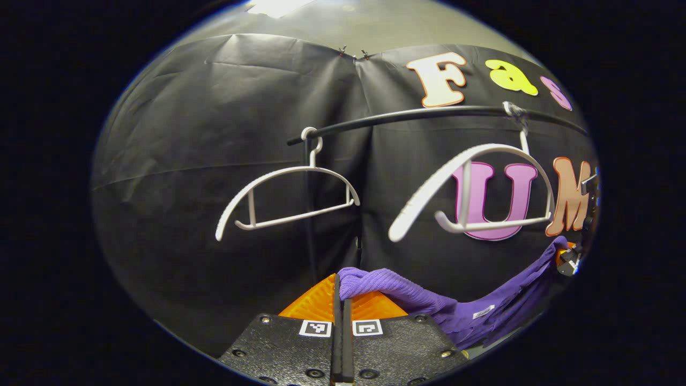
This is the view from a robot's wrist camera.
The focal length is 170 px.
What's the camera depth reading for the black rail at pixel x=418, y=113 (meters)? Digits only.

0.201

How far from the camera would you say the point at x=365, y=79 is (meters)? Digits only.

0.680

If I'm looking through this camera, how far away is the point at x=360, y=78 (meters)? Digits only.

0.692

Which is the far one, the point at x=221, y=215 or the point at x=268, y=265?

point at x=268, y=265

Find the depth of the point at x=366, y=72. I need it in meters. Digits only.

0.670

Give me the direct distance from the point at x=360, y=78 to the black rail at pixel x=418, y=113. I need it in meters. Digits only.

0.751

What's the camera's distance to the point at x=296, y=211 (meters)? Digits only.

0.442

